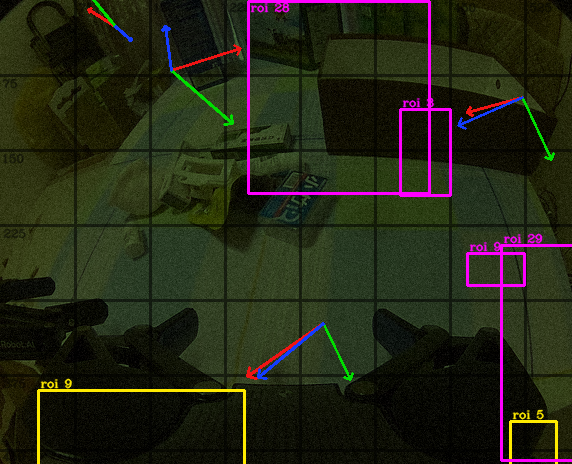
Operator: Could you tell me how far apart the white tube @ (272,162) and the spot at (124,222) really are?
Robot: Roughly 24.9 cm.
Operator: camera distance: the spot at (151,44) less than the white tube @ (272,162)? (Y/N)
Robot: N.
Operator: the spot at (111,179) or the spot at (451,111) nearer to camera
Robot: The spot at (451,111).
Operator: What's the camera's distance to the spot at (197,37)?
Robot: Roughly 45.2 cm.
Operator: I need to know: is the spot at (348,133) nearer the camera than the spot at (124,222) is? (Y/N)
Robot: Y.
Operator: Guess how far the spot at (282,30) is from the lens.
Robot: Roughly 47.1 cm.
